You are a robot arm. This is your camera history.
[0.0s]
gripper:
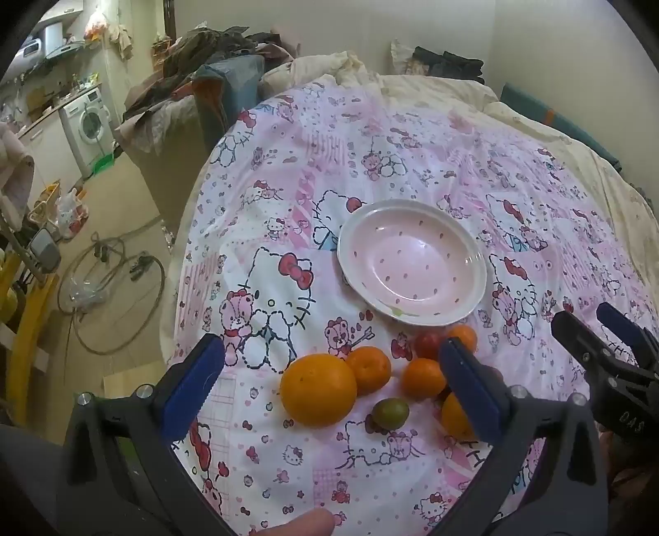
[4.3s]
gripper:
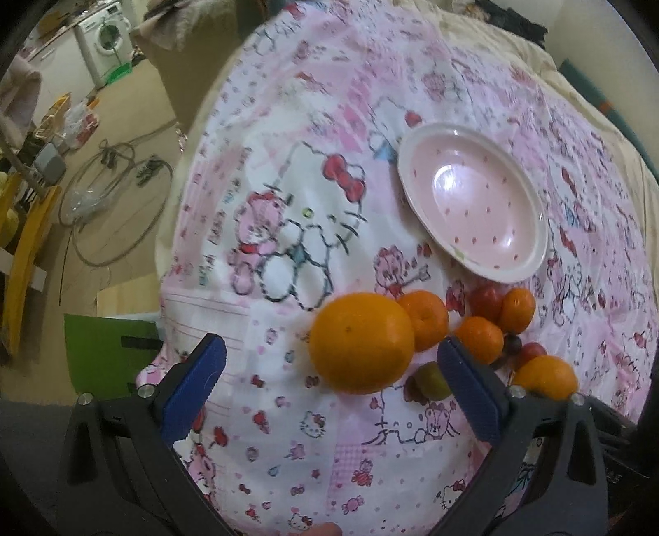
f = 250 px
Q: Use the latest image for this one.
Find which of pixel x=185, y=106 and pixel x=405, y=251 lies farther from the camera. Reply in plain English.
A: Pixel x=185, y=106 sits farther back.
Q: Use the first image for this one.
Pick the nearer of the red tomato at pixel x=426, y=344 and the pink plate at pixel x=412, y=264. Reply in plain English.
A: The red tomato is the nearer one.
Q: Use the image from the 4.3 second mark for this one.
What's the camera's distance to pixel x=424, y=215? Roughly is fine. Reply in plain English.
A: Approximately 0.20 m.
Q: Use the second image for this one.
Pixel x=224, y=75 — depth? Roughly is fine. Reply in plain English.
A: 0.25 m, roughly.
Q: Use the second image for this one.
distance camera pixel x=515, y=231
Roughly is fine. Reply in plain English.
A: Close to 0.24 m.
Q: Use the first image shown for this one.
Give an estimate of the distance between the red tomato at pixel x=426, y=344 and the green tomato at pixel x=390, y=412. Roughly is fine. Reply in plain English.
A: 0.08 m or so.
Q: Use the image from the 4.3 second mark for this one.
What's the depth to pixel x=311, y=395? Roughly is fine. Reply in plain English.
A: Its depth is about 0.15 m.
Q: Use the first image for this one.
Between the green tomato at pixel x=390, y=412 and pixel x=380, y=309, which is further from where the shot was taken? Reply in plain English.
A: It's pixel x=380, y=309.
